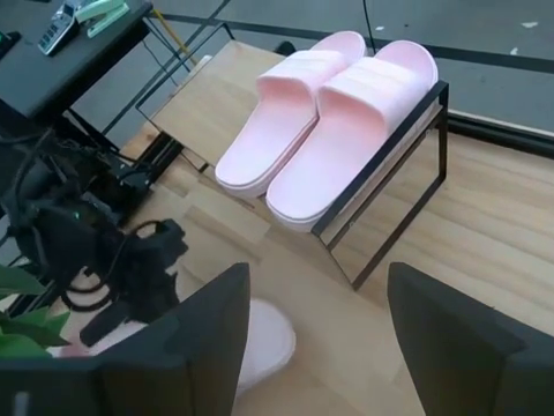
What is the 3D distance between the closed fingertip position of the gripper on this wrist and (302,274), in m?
0.426

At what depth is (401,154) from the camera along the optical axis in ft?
1.223

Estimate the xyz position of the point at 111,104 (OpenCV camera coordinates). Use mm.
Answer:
(-1254, -784, 2870)

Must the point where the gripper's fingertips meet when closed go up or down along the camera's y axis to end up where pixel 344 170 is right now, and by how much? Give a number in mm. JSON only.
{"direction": "up", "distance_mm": 56}

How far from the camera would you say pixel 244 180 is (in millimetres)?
412

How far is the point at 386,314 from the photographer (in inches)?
17.76

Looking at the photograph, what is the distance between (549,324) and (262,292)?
34.6 cm

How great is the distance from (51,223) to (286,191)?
0.229 meters

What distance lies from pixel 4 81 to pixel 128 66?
225.1 cm

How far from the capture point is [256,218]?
0.615 m

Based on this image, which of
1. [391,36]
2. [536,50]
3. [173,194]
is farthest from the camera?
[391,36]

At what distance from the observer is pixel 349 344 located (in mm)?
451

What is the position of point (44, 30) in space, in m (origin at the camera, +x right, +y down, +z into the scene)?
(-0.680, -0.519, 1.110)

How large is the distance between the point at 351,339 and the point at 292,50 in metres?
0.577

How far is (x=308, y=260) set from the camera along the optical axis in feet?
1.756

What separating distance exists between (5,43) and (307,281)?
127.0 centimetres

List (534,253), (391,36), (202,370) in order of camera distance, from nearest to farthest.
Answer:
(202,370) < (534,253) < (391,36)

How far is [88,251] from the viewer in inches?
14.97

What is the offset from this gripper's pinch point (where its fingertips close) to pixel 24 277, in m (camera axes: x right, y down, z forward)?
(-0.149, 0.018, 0.094)

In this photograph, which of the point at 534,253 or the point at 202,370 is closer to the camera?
the point at 202,370

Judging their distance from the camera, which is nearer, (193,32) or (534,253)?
(534,253)

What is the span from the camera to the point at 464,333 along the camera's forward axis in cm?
6.8

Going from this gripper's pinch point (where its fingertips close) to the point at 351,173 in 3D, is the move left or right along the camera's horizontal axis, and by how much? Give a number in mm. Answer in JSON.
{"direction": "right", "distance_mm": 58}

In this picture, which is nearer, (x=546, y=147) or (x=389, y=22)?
(x=546, y=147)

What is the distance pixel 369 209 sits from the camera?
1.755 ft

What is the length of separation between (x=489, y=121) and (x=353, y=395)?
15.90 inches

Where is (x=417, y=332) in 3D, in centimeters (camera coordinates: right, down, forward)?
(3.3, 2.9, 8.7)
